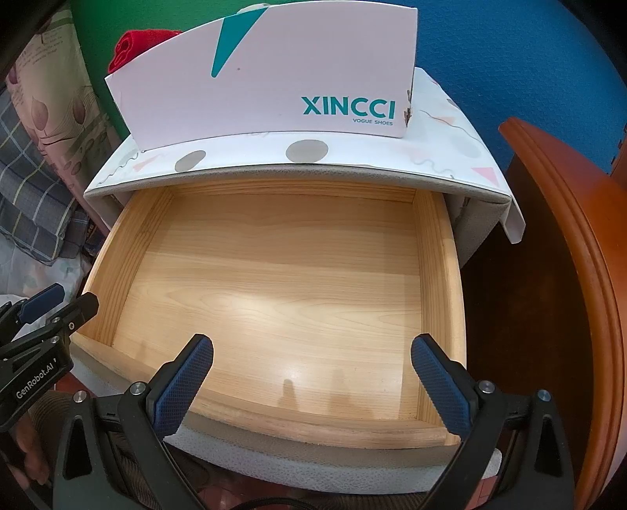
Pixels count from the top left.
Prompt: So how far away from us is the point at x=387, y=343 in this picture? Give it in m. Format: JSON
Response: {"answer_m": 0.218}

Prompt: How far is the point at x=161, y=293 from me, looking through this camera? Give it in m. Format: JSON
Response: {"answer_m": 0.262}

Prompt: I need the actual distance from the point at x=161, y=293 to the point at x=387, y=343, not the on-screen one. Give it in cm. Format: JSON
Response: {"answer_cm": 27.1}

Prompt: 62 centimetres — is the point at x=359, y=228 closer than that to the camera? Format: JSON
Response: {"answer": true}

